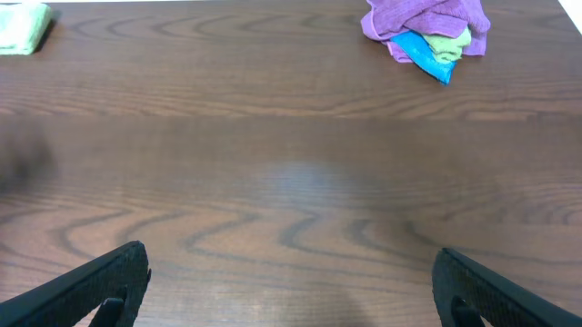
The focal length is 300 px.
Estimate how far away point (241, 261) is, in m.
0.40
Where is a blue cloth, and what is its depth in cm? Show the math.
Location: (413, 44)
Endpoints: (398, 34), (450, 74)
Size in the image = √((450 − 398)² + (74 − 34)²) = 66 px
Real size ≈ 12.1 cm
Distance = focal length × real size ÷ size in the image = 300 × 12.1 ÷ 66 = 55.0 cm
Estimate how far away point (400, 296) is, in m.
0.37
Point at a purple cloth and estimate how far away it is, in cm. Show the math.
Location: (441, 17)
Endpoints: (363, 31), (486, 31)
Size in the image = 486 − 363 = 123 px
Real size ≈ 21.6 cm
Distance = focal length × real size ÷ size in the image = 300 × 21.6 ÷ 123 = 52.7 cm
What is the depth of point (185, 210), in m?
0.44
